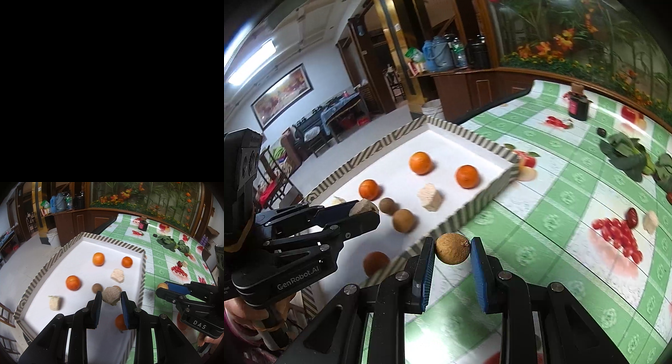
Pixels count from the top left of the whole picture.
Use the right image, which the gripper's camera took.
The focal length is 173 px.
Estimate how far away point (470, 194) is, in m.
0.222
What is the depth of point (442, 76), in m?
1.263
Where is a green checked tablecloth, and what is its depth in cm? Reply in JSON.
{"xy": [545, 224], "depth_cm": 17.4}
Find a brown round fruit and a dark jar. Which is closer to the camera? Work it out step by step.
Brown round fruit: pixel (452, 248), depth ≈ 11.2 cm
Dark jar: pixel (578, 105), depth ≈ 28.2 cm
Comparison: 11.2 < 28.2
Closer: brown round fruit
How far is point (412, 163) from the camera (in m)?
0.246
